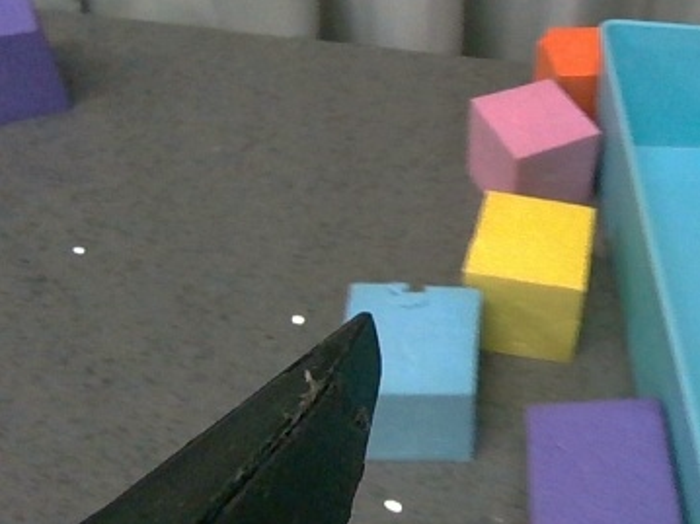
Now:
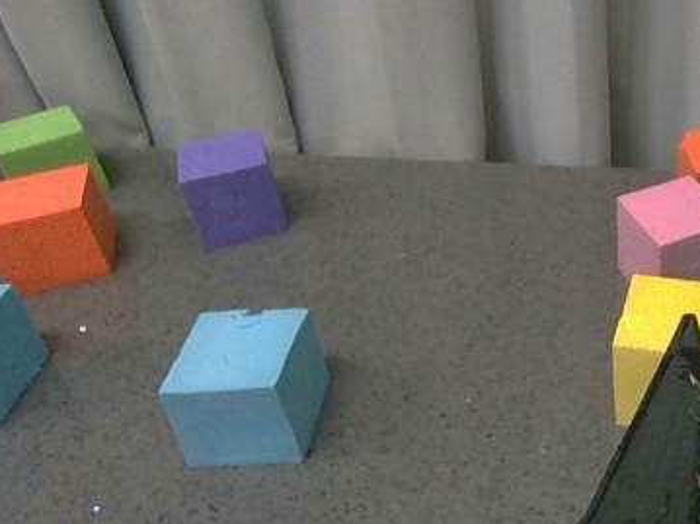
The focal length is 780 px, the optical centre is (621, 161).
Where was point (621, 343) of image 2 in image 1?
[472, 269]
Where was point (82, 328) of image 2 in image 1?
out of view
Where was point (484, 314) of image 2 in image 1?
[317, 221]
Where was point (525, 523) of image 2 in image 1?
hidden
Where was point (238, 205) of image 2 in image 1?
[2, 79]
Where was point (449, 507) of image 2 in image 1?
hidden
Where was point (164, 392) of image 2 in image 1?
out of view
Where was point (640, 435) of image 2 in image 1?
on the gripper
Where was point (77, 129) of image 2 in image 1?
out of view
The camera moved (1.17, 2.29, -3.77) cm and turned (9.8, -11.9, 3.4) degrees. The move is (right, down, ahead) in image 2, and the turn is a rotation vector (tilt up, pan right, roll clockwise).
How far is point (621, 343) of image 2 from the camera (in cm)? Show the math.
Same point in image 1: (472, 269)
Lens distortion: small
Without the rotation = (472, 269) rotated by (-9.8, 11.9, -3.4) degrees = (644, 411)
Parallax in y = 411 - 343 = 68 px
Pixels from centre = 411 - 161 = 250 px
Depth = (focal length * move down - pixels from centre * move ahead) / parallax = (780 * 2.29 - 250 * (-3.77)) / 68 = (1786.2 - (-942.5)) / 68 = 2728.7 / 68 = 40.1 cm
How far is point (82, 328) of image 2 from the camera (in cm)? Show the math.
Same point in image 1: out of view, so can't triangulate
Depth: about 50.8 cm
